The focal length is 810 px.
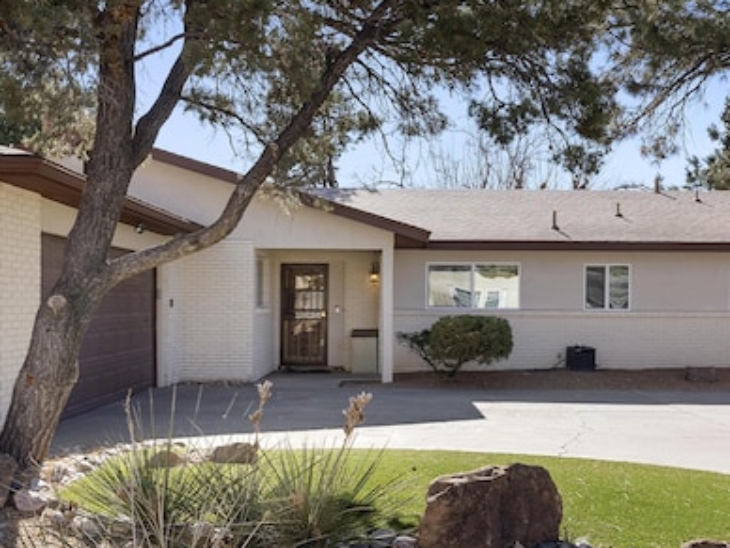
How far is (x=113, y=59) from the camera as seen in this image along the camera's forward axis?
6.91m

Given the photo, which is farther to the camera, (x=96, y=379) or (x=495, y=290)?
(x=495, y=290)

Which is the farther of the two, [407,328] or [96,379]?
[407,328]

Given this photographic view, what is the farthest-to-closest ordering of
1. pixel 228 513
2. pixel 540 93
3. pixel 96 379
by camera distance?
pixel 96 379
pixel 540 93
pixel 228 513

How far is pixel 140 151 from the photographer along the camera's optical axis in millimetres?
7278

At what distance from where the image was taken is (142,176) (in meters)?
15.5

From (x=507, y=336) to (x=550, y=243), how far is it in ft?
8.17

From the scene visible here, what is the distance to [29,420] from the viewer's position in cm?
669

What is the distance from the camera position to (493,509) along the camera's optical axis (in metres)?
4.56

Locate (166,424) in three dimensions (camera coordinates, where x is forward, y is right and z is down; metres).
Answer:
(9.95, -2.44, 1.86)

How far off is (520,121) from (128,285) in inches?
285

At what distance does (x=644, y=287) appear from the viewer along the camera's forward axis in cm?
1697

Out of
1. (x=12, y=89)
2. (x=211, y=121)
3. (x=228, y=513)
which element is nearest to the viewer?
(x=228, y=513)

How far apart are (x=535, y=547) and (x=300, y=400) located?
820 centimetres

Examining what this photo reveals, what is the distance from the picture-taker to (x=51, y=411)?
6.77 metres

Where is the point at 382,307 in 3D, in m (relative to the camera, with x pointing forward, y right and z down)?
(15.27, 0.35, 0.65)

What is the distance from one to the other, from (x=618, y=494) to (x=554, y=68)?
3916 millimetres

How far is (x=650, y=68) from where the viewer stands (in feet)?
36.3

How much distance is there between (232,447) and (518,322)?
40.0ft

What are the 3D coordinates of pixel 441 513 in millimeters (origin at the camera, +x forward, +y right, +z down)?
(4548, 438, 1373)

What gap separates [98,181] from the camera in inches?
275

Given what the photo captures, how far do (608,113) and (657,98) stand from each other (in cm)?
563

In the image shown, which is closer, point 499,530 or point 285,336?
point 499,530
